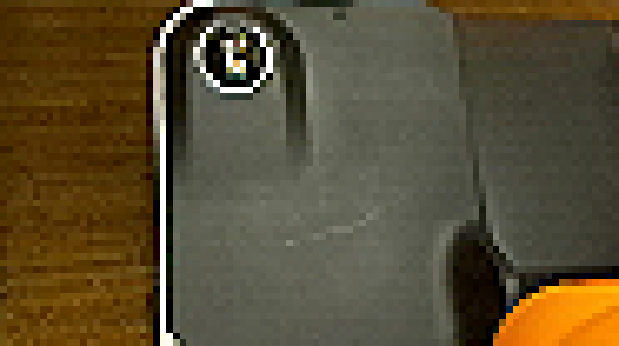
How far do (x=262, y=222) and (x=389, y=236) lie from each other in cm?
9.0

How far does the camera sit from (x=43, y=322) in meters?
0.592

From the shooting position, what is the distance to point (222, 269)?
420 millimetres

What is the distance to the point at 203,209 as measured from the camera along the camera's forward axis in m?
0.433

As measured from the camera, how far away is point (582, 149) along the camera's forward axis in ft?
1.642

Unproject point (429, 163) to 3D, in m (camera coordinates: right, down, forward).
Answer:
(0.091, -0.008, 0.450)

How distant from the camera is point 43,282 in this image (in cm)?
58.1

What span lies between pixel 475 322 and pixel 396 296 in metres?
0.060

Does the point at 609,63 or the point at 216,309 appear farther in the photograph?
the point at 609,63

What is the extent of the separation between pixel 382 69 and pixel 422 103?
0.040m

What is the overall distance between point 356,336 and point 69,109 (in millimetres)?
337

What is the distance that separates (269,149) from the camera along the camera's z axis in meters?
0.448

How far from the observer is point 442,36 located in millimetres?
485

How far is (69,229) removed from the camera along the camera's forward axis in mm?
560

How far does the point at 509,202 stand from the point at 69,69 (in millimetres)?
406

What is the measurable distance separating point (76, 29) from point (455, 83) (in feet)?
1.148

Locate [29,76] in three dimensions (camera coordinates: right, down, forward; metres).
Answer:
(-0.245, -0.084, 0.595)

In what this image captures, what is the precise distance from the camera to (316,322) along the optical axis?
16.11 inches

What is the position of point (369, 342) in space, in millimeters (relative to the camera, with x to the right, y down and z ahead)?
(41, 116, 405)

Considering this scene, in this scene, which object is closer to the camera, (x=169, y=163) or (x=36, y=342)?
(x=169, y=163)
